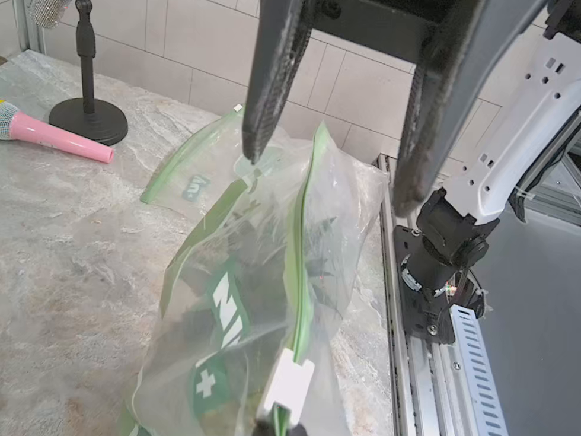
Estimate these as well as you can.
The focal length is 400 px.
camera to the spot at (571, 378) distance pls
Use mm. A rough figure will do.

About 557mm

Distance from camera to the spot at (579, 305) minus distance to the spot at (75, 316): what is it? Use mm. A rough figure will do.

About 254mm

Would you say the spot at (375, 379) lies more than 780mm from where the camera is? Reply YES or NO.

NO

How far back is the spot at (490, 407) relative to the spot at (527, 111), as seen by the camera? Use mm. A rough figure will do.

About 89mm

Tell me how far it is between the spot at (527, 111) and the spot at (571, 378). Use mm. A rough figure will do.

About 377mm

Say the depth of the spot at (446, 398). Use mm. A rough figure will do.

About 476mm

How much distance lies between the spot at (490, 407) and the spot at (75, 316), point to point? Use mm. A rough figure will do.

About 487mm

